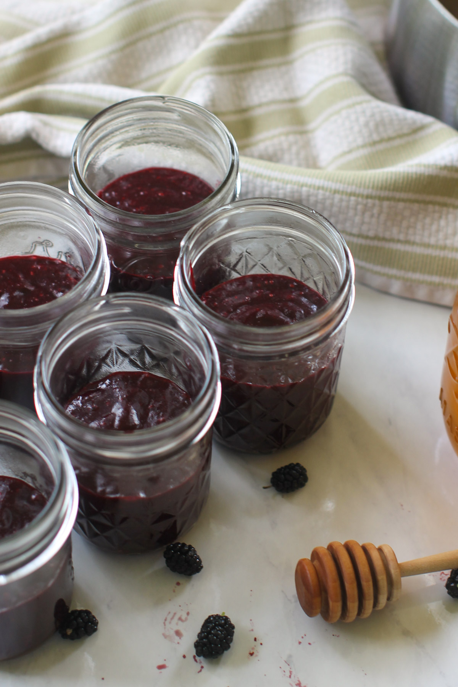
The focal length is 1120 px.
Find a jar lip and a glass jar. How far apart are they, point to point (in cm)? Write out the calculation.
Jar lip: at (130, 437), depth ≈ 40.3 cm
Glass jar: at (136, 460), depth ≈ 41.2 cm
Gap in the image plane ≈ 0.9 cm
Depth gap = 41.2 - 40.3 = 0.9 cm
Total distance = √(gap in the image plane² + depth gap²) = √(0.9² + 0.9²) = 1.3 cm
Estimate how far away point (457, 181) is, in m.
0.545
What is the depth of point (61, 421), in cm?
41.2
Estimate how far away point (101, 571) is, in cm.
47.1
